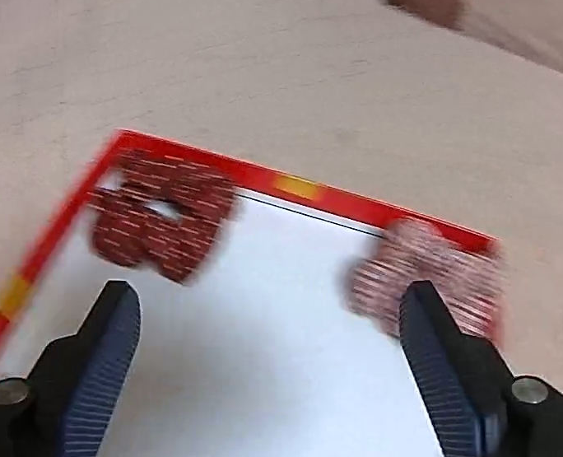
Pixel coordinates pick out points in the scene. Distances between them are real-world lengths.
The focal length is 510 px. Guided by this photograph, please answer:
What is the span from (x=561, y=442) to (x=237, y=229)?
10.56 inches

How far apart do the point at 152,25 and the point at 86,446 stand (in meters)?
0.444

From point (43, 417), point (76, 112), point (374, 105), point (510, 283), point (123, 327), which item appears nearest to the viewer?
point (43, 417)

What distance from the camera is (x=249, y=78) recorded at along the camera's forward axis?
41.9 centimetres

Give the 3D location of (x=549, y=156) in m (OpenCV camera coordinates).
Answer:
(0.243, -0.059, 0.411)

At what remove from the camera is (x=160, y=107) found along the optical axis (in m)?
0.385

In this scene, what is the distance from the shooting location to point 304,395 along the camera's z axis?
264 mm

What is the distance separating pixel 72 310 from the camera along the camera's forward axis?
272mm

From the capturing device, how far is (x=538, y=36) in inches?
20.04

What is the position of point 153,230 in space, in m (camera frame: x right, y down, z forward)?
(-0.071, 0.002, 0.278)

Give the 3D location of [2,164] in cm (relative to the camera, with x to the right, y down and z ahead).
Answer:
(-20.6, -4.2, 33.3)

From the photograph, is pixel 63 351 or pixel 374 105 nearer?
pixel 63 351

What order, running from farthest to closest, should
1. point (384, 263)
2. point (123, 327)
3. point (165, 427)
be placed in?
point (384, 263)
point (165, 427)
point (123, 327)

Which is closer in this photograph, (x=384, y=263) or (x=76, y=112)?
(x=384, y=263)

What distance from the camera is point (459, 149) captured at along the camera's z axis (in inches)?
15.78

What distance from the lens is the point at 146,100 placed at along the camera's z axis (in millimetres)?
389

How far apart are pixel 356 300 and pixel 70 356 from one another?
221 millimetres

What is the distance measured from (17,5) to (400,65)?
0.409 m

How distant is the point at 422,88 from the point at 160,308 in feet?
1.018

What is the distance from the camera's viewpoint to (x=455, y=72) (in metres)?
0.469

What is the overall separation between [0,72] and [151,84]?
5.77 inches

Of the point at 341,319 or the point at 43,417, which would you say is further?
the point at 341,319

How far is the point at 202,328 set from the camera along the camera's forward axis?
10.97 inches
